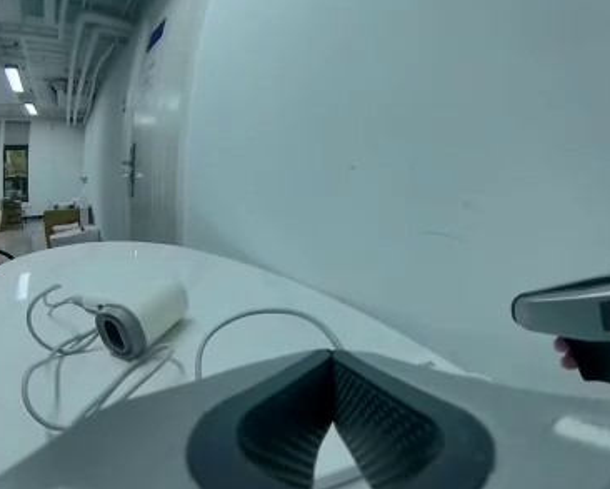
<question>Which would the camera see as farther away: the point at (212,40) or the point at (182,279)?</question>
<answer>The point at (212,40).</answer>
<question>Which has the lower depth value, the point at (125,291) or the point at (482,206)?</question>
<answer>The point at (482,206).</answer>
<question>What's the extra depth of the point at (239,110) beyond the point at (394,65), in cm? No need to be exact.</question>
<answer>26 centimeters.</answer>
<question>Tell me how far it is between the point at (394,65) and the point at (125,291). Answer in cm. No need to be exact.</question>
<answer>61 centimeters.</answer>
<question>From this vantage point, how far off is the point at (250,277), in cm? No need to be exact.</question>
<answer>54 centimeters.</answer>
